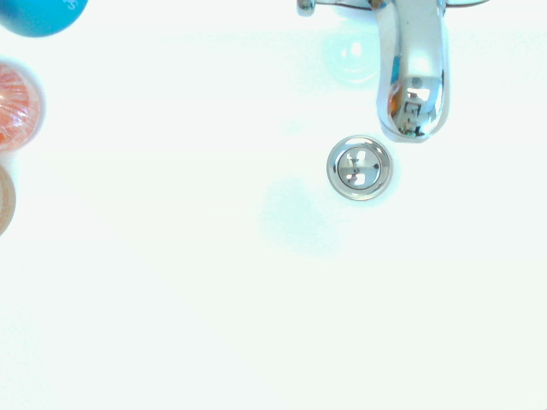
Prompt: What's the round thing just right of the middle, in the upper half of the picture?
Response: a sink drain

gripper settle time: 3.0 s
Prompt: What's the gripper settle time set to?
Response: 3.0 s

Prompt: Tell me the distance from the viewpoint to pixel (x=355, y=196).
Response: About 499 millimetres.

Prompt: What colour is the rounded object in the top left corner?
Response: blue

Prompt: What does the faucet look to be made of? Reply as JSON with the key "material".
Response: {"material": "chrome-plated metal"}

